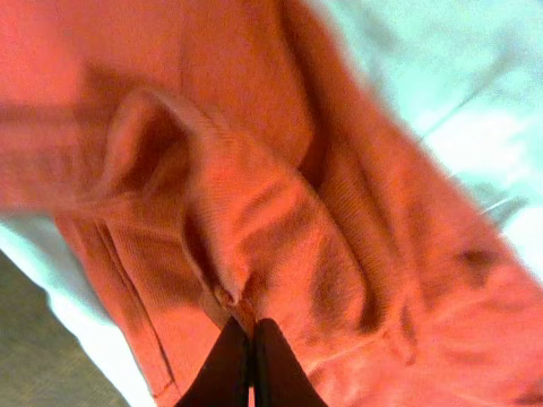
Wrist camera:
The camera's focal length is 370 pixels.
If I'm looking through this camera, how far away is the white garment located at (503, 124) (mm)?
140 mm
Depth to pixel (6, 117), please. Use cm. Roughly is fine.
11 cm
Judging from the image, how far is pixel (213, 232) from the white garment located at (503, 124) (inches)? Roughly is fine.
5 in
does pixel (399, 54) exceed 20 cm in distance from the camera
No
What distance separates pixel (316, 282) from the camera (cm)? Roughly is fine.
12 cm
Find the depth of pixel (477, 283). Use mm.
123 mm
